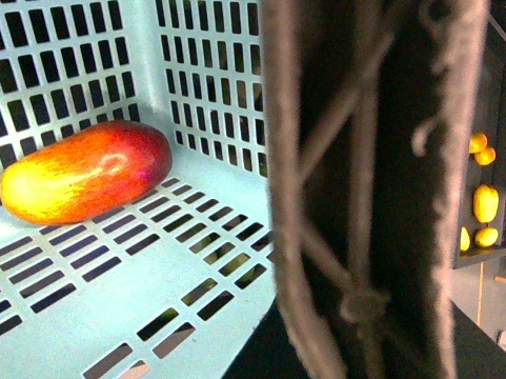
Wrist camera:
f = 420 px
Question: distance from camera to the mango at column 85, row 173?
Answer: about 27.1 centimeters

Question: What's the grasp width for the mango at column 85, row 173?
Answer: about 5.6 centimeters

